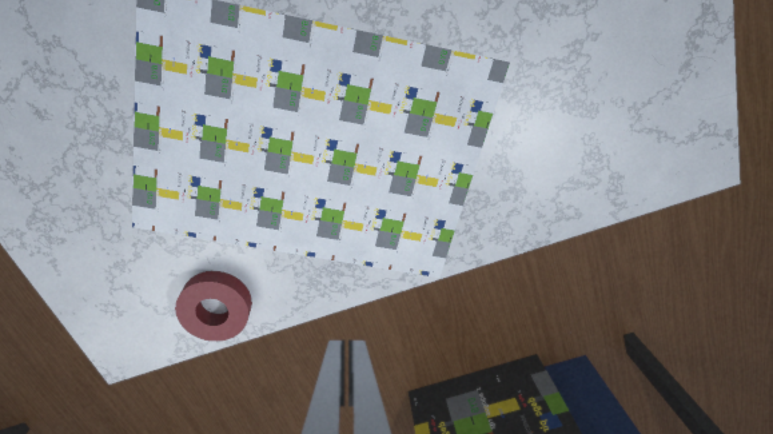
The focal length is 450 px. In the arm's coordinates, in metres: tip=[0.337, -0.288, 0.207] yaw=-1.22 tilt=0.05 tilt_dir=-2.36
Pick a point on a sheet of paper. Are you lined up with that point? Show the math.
Sheet of paper: at (303, 132)
Spot straight below the gripper: (341, 118)
Gap right in the image ≈ -0.032 m
Gap up in the image ≈ -0.012 m
Image right, in the arm's axes = (cos(yaw), sin(yaw)) = (cos(-1.22), sin(-1.22)) = (0.344, -0.939)
Image up, in the arm's axes = (-sin(yaw), cos(yaw)) = (0.939, 0.344)
Move = gap right · image right + gap up · image up = -0.032 · (0.344, -0.939) + (-0.012) · (0.939, 0.344) = (-0.022, 0.026) m
Goal = tip + move = (0.337, -0.288) + (-0.022, 0.026) = (0.315, -0.262) m
Length of the move = √((-0.022)² + 0.026²) = 0.034 m
Lined up (within 0.02 m)? 0.034 ≥ 0.02, so no
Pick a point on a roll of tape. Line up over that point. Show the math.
Roll of tape: at (207, 319)
Spot straight below the gripper: (341, 118)
Gap right in the image ≈ -0.132 m
Gap up in the image ≈ -0.199 m
Image right, in the arm's axes = (cos(yaw), sin(yaw)) = (cos(-1.22), sin(-1.22)) = (0.344, -0.939)
Image up, in the arm's axes = (-sin(yaw), cos(yaw)) = (0.939, 0.344)
Move = gap right · image right + gap up · image up = -0.132 · (0.344, -0.939) + (-0.199) · (0.939, 0.344) = (-0.232, 0.055) m
Goal = tip + move = (0.337, -0.288) + (-0.232, 0.055) = (0.105, -0.233) m
Length of the move = √((-0.232)² + 0.055²) = 0.238 m
Lined up before moving (within 0.02 m)? 0.238 ≥ 0.02, so no
